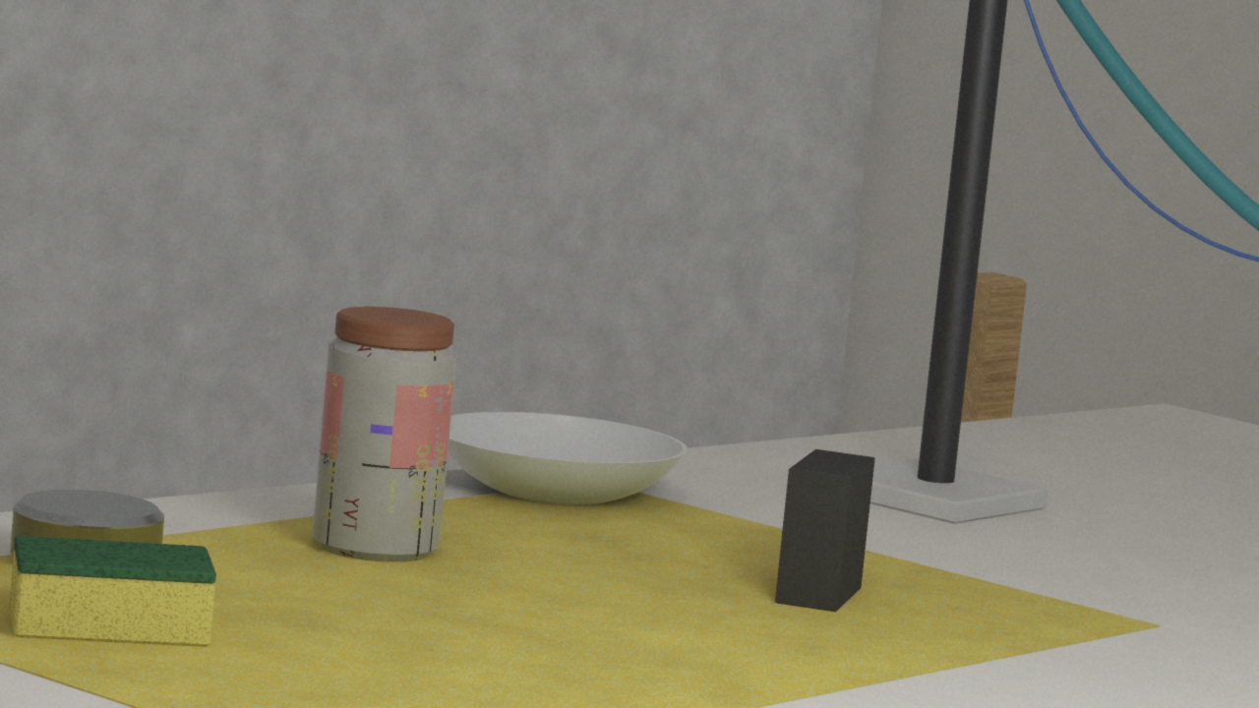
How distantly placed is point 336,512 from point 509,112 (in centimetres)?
313.6

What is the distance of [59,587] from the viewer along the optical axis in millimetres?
2156

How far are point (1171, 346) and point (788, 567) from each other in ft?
10.699

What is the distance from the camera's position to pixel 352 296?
17.734 feet

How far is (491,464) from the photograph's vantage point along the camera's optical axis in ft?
8.601

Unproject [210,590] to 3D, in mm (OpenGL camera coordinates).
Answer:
(-220, -124, -2171)

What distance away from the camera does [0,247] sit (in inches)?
197.43

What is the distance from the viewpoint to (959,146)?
274.7cm

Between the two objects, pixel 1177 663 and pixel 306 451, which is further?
pixel 306 451

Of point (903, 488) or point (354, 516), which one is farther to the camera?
point (903, 488)

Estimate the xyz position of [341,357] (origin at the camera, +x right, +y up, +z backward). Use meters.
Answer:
(-0.168, -0.002, -2.415)

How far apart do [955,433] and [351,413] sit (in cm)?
52.7

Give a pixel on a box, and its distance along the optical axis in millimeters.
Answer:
(824,530), 2406 millimeters

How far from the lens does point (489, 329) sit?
18.302 feet

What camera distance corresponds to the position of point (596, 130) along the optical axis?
18.522 ft

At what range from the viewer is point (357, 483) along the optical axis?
2.416 m

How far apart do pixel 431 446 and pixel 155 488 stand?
9.391ft

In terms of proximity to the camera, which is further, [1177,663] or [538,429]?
[538,429]

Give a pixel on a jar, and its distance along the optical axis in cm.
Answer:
[385, 435], 241.0 cm
